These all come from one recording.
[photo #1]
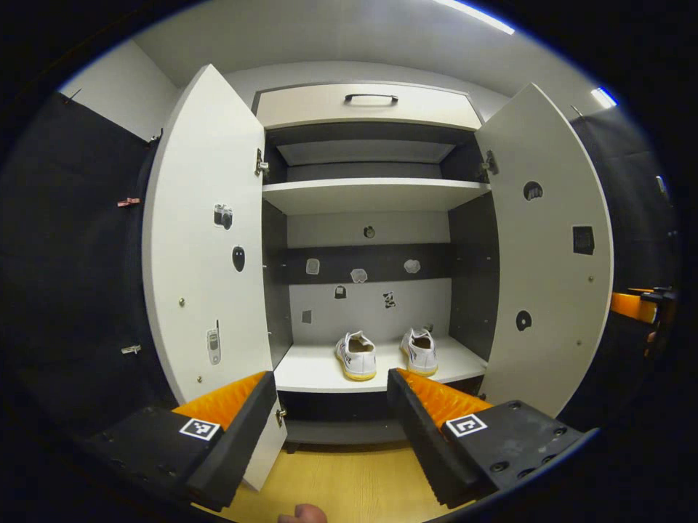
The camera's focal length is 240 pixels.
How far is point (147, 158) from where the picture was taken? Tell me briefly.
Around 71.1 centimetres.
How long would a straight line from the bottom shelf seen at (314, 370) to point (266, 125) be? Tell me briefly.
I get 61.2 centimetres.
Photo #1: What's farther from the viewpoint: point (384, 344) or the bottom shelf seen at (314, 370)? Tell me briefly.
The more distant is point (384, 344).
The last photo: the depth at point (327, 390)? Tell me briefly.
Depth: 37.8 centimetres.
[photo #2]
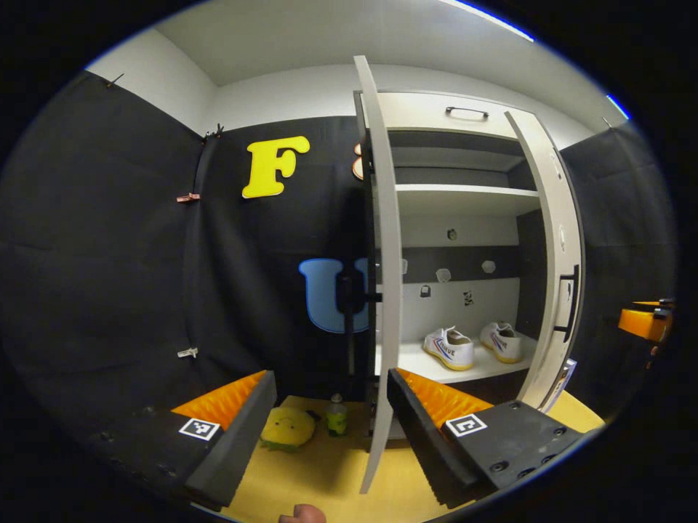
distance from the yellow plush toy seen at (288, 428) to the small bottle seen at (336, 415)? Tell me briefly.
About 15.0 centimetres apart.
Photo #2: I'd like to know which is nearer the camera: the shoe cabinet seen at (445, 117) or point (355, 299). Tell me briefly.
The shoe cabinet seen at (445, 117) is closest.
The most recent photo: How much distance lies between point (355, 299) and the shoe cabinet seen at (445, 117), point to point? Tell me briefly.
Around 74.5 centimetres, point to point.
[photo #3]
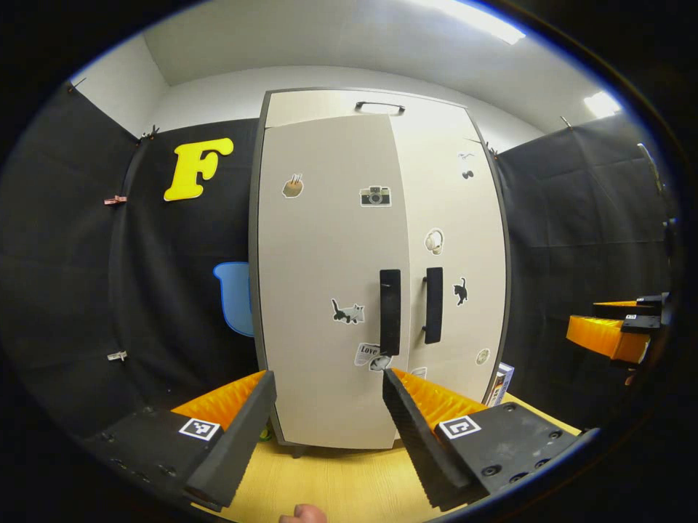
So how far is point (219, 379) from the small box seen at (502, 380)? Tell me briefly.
That's roughly 107.8 centimetres.
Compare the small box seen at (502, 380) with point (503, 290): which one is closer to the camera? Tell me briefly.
Pretty sure it's point (503, 290).
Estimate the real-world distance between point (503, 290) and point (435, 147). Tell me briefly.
About 38.8 centimetres, straight-line.
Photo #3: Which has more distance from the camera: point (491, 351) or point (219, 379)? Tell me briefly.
It's point (219, 379).
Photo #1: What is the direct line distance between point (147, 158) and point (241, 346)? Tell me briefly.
It's about 118.1 centimetres.
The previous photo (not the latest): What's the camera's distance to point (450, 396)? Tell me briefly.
Roughly 9.3 centimetres.
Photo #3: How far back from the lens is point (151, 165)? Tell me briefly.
It's about 68.4 centimetres away.
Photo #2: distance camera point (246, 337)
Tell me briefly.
About 81.8 centimetres from the camera.
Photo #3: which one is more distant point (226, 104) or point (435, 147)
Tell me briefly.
Point (226, 104) is more distant.
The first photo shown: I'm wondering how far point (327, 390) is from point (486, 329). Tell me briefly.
About 37.1 centimetres.
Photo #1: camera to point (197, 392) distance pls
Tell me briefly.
The camera is 16.5 centimetres from point (197, 392).
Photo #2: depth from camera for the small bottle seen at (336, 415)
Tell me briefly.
Roughly 54.4 centimetres.
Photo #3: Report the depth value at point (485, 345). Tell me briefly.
Point (485, 345) sits about 43.2 centimetres away.
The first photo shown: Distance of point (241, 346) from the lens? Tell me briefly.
Roughly 28.7 centimetres.
